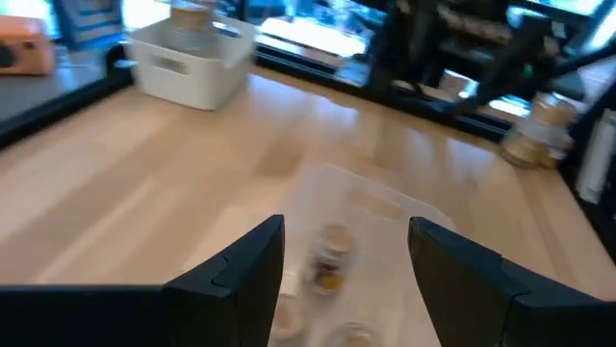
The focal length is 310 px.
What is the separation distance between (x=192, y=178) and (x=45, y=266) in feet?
0.493

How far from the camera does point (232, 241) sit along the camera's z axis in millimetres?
303

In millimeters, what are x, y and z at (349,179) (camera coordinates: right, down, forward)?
(51, 4, 410)

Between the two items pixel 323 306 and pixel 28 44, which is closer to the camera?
pixel 323 306

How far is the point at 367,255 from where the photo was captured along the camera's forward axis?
0.323 metres

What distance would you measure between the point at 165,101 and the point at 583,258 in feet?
1.978

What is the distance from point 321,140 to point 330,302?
9.93 inches

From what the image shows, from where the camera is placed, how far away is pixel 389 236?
1.145 feet

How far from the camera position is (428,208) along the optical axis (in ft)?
1.306

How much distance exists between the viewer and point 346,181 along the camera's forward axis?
0.405m

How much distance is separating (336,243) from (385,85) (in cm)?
42.5

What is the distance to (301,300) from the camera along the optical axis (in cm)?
27.3

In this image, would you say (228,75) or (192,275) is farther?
(228,75)

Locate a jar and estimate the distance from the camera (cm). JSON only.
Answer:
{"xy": [332, 254], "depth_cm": 24.6}

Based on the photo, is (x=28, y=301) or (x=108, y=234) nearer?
(x=28, y=301)

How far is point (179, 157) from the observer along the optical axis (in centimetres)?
37.7

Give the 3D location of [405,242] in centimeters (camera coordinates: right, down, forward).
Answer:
(10.6, 7.3, 34.8)

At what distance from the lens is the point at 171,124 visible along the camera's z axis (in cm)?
42.2
